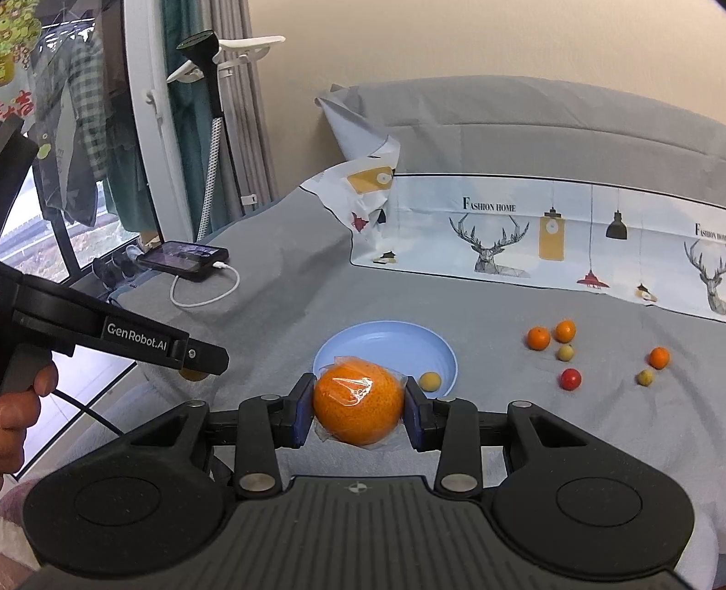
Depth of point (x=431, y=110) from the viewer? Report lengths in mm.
720mm

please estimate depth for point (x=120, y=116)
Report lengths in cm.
118.7cm

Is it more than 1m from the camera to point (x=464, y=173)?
nope

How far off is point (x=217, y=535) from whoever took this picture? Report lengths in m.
0.041m

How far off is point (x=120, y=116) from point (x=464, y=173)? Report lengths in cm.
159.6cm

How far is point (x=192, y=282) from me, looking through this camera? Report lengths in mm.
431mm

